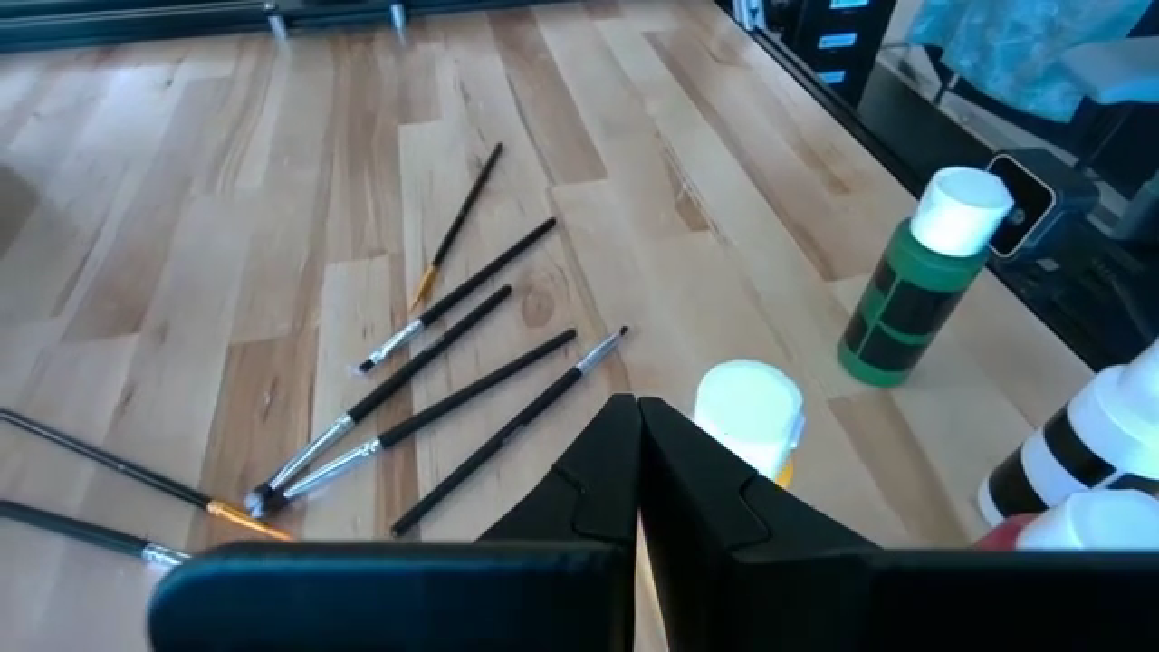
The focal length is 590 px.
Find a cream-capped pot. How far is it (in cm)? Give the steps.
Position in the image: (747, 415)
Edge pixels: (707, 373), (799, 443)
Apparent size = sqrt((799 - 707)**2 + (443 - 373)**2) = 116 px
Physical size ~ 2.8 cm
Distance = focal length * physical size / apparent size = 590 * 2.8 / 116 = 14.2 cm
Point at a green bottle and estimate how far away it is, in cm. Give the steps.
Position in the image: (915, 279)
Edge pixels: (851, 375), (991, 174)
Apparent size = sqrt((991 - 851)**2 + (375 - 174)**2) = 245 px
Physical size ~ 10.1 cm
Distance = focal length * physical size / apparent size = 590 * 10.1 / 245 = 24.3 cm
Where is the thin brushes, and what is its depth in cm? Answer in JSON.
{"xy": [478, 388], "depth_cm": 26.6}
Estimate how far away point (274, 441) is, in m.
0.251
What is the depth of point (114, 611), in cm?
20.5
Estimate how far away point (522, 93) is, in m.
0.457
